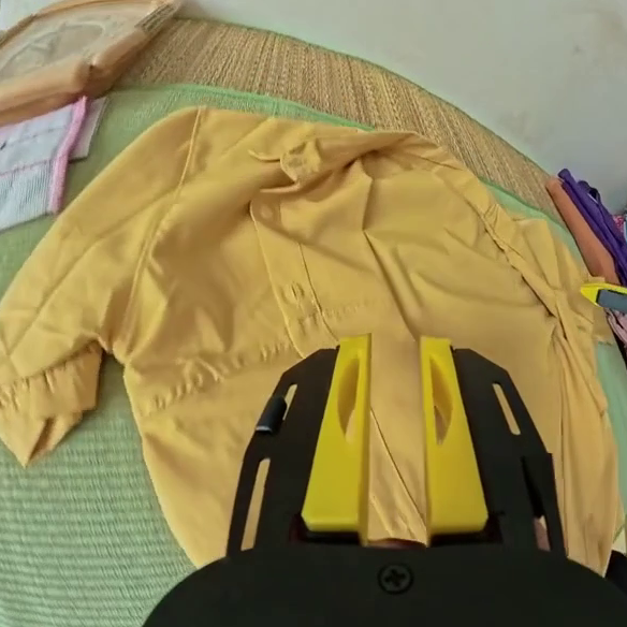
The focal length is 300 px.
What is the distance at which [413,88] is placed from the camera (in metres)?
0.565

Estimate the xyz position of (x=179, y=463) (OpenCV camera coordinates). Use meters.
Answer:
(-0.090, 0.090, 0.173)

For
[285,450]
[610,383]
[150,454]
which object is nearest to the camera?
[285,450]

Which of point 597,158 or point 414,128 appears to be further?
point 597,158

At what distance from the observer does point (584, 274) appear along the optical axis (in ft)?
1.750

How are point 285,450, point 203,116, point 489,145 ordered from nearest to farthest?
1. point 285,450
2. point 203,116
3. point 489,145

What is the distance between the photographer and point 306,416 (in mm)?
87

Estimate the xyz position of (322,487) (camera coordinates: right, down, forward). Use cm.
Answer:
(0.0, 4.1, 6.6)

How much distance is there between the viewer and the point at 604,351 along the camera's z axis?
1.478 ft

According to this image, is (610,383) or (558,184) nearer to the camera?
(610,383)

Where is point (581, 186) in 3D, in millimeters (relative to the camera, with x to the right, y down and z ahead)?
(760, -422, 626)

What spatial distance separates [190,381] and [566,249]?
0.756 metres

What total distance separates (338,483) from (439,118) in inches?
28.09

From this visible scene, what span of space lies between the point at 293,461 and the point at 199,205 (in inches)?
9.17

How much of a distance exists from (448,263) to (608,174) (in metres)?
1.097

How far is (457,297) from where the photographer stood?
0.328 meters

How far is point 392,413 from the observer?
23.9 cm

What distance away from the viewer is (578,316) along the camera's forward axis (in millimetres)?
431

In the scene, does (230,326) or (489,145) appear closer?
(230,326)

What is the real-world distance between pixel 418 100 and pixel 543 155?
53.5 cm

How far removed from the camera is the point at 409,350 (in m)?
0.271

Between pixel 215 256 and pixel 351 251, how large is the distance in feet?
0.421

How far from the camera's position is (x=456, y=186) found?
404 millimetres
